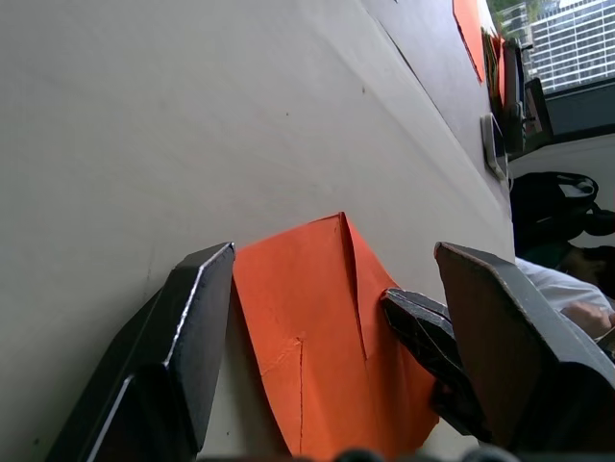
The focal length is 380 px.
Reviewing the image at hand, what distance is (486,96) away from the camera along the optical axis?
0.555m

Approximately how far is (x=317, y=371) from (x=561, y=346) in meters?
0.084

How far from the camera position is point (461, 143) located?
0.388 meters

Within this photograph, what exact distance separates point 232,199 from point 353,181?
0.281 feet

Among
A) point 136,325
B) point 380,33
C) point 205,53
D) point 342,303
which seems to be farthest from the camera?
point 380,33

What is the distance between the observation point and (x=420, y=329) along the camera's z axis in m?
0.170

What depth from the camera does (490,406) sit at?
0.073m

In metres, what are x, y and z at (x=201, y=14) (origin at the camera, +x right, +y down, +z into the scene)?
(-0.035, -0.070, 0.123)

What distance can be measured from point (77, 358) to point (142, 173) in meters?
0.046

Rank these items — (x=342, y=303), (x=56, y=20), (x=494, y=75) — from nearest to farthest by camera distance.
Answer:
(x=56, y=20), (x=342, y=303), (x=494, y=75)

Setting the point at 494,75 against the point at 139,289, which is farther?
the point at 494,75

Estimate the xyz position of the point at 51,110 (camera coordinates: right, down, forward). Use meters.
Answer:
(-0.057, -0.027, 0.083)

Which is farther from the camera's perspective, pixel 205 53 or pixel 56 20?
pixel 205 53

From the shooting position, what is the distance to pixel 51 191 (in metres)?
0.081

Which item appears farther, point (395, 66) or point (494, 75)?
point (494, 75)

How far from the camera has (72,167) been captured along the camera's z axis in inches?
3.35

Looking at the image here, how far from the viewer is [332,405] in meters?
0.131

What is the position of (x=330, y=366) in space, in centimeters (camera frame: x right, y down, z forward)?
(0.8, 4.8, 13.5)

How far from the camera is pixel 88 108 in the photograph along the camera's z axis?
90 millimetres

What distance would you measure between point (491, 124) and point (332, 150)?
14.69 inches

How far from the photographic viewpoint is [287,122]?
155 mm

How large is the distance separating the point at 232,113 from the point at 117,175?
49mm
